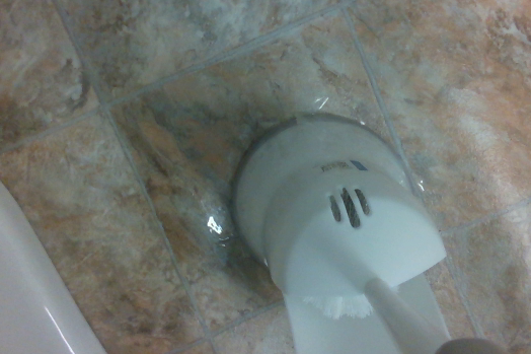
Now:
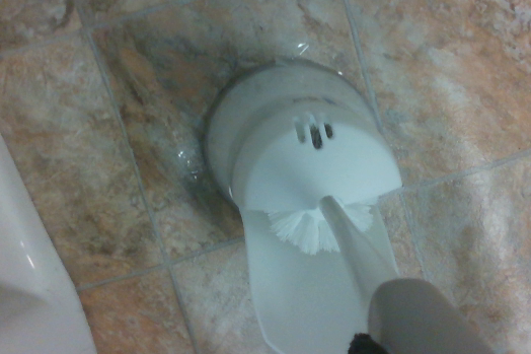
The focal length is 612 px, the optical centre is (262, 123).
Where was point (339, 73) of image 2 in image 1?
[362, 123]
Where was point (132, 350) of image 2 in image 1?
out of view
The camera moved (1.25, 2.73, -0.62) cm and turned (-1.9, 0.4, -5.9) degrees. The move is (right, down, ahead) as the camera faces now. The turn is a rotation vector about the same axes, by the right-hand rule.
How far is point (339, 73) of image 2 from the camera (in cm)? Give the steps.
Same point in image 1: (362, 123)
Lens distortion: small
Corrected for the turn = (362, 123) rotated by (1.9, -0.4, 5.9) degrees = (358, 113)
Parallax in y = 113 - 73 = 40 px
Pixels from centre = 113 - 123 = -10 px
Depth = (focal length * move down - pixels from centre * move ahead) / parallax = (612 * 2.73 - (-10) * (-0.62)) / 40 = (1670.76 - 6.2) / 40 = 1664.56 / 40 = 41.6 cm
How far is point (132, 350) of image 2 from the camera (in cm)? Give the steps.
Same point in image 1: out of view, so can't triangulate
Depth ~ 44.3 cm
